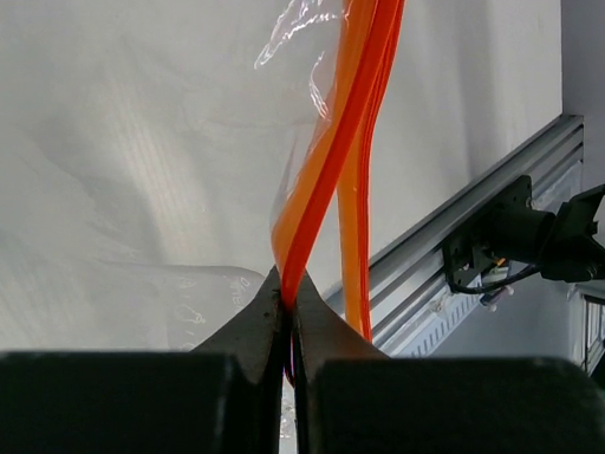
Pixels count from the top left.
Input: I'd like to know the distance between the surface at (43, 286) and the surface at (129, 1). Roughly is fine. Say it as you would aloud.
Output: one hundred fifty-eight millimetres
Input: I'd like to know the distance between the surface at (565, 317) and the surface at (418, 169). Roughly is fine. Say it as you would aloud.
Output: five hundred fifty-two millimetres
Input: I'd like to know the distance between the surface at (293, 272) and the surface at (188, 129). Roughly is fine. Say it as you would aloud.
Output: one hundred ninety-five millimetres
